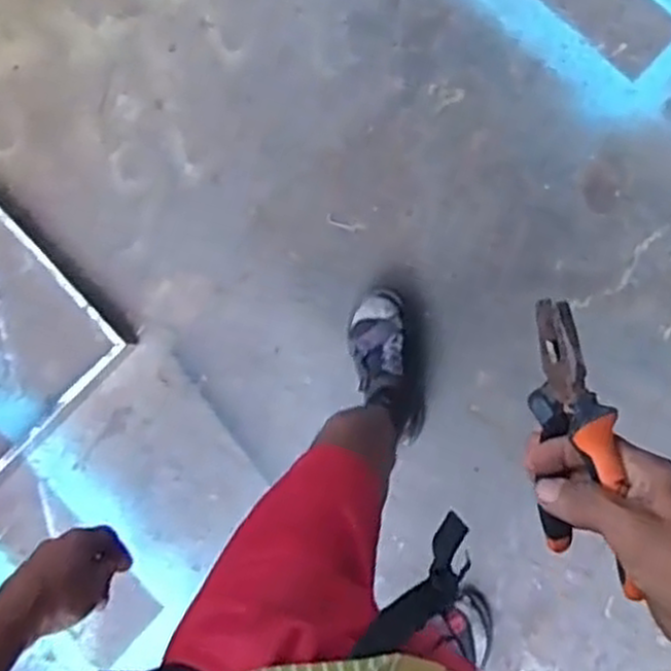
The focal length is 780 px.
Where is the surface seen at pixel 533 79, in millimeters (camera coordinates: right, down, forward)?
(333, -429, 1239)

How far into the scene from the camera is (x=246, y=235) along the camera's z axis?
132.9cm

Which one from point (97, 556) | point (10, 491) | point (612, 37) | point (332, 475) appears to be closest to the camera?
point (97, 556)

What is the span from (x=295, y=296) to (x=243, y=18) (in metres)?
0.500

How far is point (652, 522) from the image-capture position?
39.4 centimetres

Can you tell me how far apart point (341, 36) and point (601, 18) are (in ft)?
1.477

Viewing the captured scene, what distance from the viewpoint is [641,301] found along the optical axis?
3.958 feet

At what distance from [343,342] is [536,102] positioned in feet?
1.674

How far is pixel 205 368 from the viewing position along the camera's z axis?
1325 mm

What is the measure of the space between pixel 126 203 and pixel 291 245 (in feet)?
0.993

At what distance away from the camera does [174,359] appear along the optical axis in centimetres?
133.7

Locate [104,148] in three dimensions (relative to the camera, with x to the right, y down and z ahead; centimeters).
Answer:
(-39.5, -32.8, 137.6)

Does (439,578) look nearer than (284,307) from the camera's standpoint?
Yes

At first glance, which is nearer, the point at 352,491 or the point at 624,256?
the point at 352,491

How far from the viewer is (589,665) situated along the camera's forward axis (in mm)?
1230

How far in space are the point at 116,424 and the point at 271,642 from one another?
0.848 meters

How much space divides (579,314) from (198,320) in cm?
61.9

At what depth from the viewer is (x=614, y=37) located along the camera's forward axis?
47.68 inches

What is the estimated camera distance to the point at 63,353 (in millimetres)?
1394

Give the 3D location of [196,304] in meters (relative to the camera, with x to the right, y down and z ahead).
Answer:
(-0.224, -0.060, 1.343)

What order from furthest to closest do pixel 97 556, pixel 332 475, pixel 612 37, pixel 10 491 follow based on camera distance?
pixel 10 491 → pixel 612 37 → pixel 332 475 → pixel 97 556

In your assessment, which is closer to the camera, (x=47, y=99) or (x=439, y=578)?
(x=439, y=578)

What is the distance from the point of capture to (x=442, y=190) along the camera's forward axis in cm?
126.0
